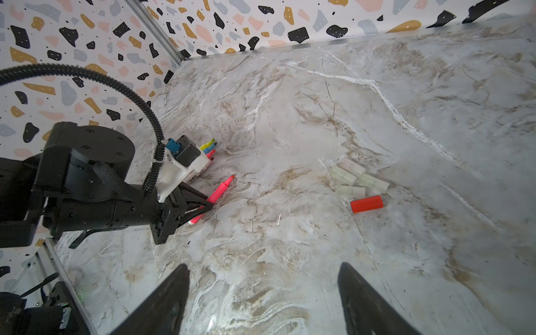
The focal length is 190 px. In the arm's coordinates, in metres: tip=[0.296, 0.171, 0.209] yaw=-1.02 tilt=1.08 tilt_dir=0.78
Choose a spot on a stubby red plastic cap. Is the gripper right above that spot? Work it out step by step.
Stubby red plastic cap: pixel (366, 204)
Where the gripper would land: (321, 285)
Gap right in the image ≈ 0.078 m
Gap up in the image ≈ 0.086 m
Image right, in the arm's axes = (cos(yaw), sin(yaw)) = (cos(-1.02), sin(-1.02)) = (0.523, -0.852)
Image up, in the arm's axes = (-sin(yaw), cos(yaw)) = (0.852, 0.523)
Move = gap right * image right + gap up * image up = 0.078 * (0.523, -0.852) + 0.086 * (0.852, 0.523) = (0.114, -0.021) m
New position = tip + move = (0.296, 0.171) + (0.114, -0.021) = (0.410, 0.150) m
Length of the move = sqrt(0.114^2 + (-0.021)^2) = 0.116 m
Lined up (within 0.02 m)? 0.116 >= 0.02, so no
